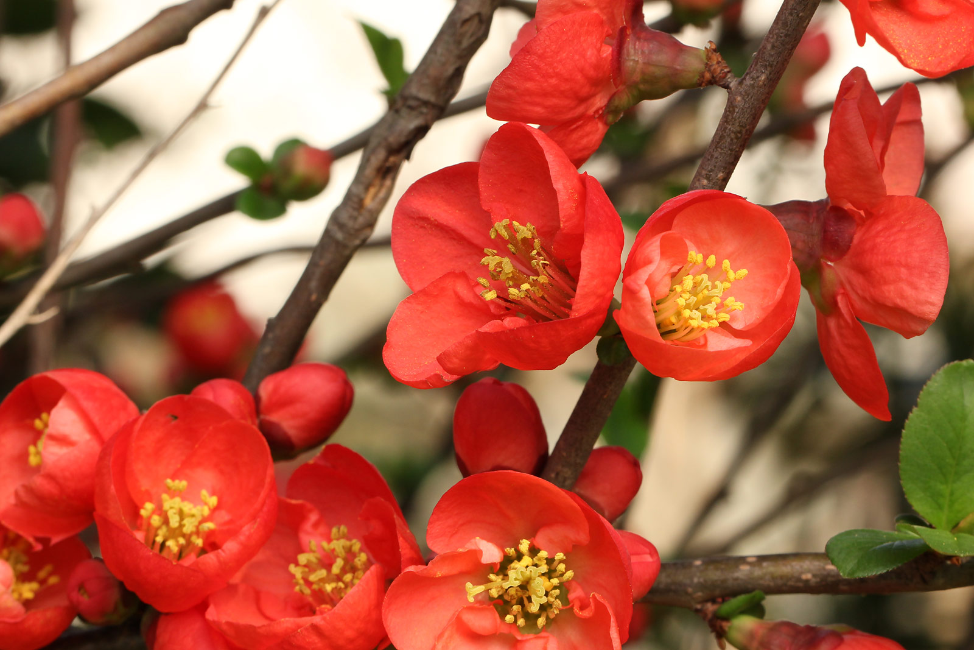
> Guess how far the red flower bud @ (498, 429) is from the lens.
Approx. 6.7 inches
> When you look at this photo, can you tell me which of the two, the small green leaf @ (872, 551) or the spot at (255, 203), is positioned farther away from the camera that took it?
The spot at (255, 203)
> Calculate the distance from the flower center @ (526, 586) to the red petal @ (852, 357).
Approx. 1.9 inches
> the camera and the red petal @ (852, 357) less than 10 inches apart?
Yes
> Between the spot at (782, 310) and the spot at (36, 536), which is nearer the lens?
The spot at (782, 310)
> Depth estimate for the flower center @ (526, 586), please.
Approx. 6.3 inches
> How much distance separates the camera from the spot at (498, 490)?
Approx. 6.1 inches
